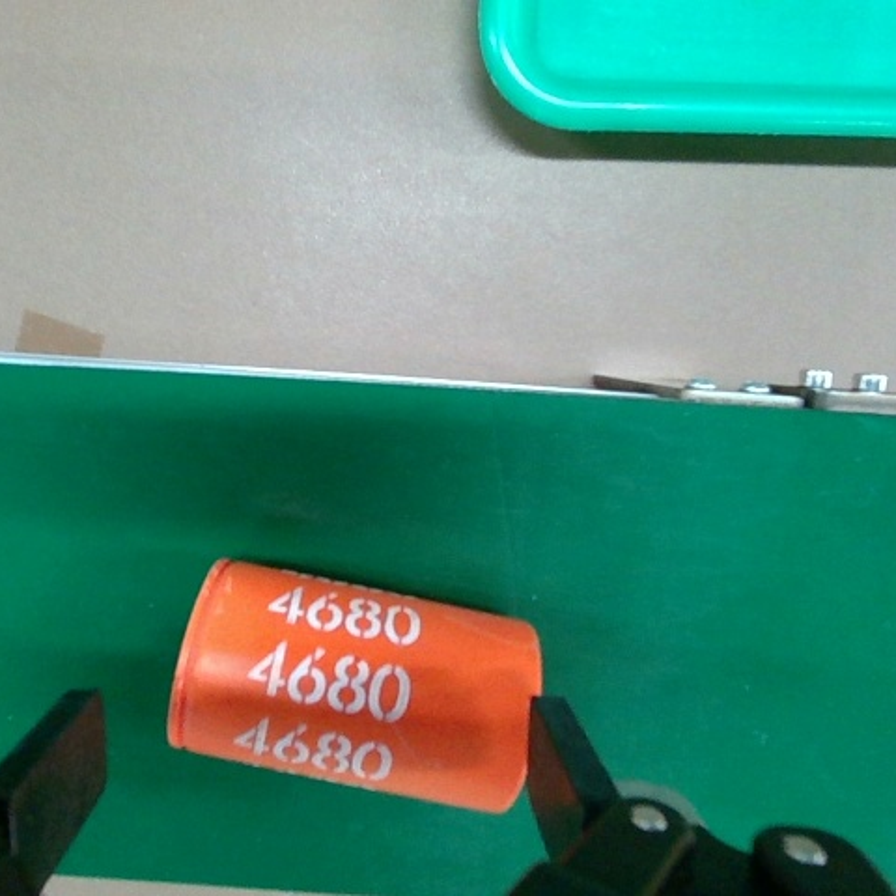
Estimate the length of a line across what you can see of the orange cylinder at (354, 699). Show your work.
Real span ≈ 4.5 cm
Edge pixels: (338, 780), (378, 590)
Span in pixels = sqrt((378 - 338)^2 + (780 - 590)^2) = 194 px
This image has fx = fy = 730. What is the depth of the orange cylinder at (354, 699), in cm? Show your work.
Depth = focal length * real span / span in pixels = 730 * 4.5 / 194 = 16.9 cm
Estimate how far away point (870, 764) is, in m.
0.203
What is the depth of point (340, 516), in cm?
19.0
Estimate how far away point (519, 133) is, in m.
0.239
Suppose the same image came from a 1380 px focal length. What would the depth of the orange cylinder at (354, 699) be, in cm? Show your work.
Depth = focal length * real span / span in pixels = 1380 * 4.5 / 194 = 32.0 cm
